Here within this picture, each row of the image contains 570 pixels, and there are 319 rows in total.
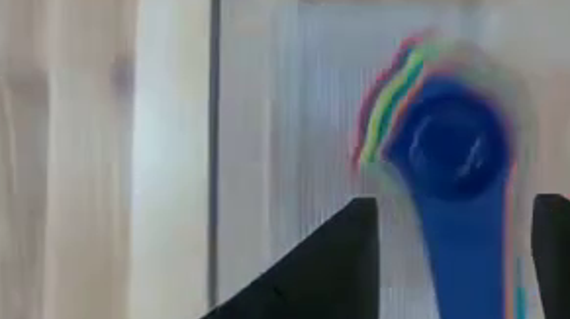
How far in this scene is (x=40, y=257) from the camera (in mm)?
365

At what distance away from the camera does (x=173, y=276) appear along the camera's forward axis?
0.361 metres

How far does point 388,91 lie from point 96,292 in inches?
7.59

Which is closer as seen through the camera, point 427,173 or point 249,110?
point 427,173

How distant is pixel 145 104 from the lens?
1.171 feet

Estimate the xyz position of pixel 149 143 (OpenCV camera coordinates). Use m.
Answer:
(-0.070, -0.009, 0.358)

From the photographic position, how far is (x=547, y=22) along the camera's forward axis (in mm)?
339

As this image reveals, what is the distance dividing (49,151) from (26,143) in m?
0.013

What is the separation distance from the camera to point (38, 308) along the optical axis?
0.366m

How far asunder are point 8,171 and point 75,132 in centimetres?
3.9

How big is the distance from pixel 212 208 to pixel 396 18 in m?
0.145

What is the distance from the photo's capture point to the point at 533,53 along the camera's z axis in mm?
340

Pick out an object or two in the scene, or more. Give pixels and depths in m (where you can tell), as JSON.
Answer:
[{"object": "measuring cups", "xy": [439, 137], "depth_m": 0.283}, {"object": "clear basket", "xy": [255, 10]}]

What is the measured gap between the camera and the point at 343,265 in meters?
0.078

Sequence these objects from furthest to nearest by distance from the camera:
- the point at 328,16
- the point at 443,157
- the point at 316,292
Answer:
1. the point at 328,16
2. the point at 443,157
3. the point at 316,292

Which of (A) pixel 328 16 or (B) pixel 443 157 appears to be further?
(A) pixel 328 16

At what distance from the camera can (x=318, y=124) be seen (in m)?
0.351

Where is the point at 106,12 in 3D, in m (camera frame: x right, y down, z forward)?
(-0.093, -0.079, 0.356)
